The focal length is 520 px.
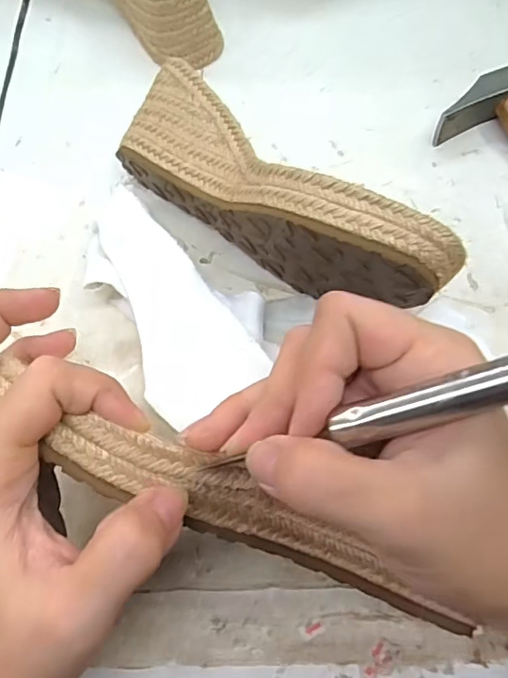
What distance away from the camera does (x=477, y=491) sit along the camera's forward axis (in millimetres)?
142

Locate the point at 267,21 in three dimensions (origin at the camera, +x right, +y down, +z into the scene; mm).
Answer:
(10, -234, 386)

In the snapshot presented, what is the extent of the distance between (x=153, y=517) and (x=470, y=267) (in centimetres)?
22.7

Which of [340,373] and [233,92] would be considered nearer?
[340,373]

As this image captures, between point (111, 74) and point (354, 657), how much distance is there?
1.280 feet

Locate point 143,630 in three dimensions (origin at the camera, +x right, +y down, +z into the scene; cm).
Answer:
(-4.9, 12.9, 23.1)

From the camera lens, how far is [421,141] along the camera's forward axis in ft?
1.096

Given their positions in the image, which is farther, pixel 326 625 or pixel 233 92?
pixel 233 92

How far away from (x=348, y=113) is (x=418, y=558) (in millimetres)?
296

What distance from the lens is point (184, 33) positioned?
35.7cm

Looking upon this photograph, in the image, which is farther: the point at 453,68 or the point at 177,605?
the point at 453,68

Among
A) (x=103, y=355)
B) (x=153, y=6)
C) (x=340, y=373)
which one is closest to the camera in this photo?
(x=340, y=373)

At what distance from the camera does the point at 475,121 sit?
329 millimetres

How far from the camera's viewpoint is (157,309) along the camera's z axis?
0.271 metres

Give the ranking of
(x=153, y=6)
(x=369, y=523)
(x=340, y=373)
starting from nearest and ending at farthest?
(x=369, y=523)
(x=340, y=373)
(x=153, y=6)

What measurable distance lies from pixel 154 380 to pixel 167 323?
0.100 feet

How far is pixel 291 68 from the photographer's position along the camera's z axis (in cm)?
36.9

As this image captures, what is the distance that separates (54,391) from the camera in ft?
0.557

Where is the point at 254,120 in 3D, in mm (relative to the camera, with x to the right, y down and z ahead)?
(0, -147, 352)

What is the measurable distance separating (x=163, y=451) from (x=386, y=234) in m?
0.118

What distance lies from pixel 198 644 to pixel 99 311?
0.177 metres

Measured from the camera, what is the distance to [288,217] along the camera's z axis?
22.2cm

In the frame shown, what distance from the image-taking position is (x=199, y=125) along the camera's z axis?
0.961 feet
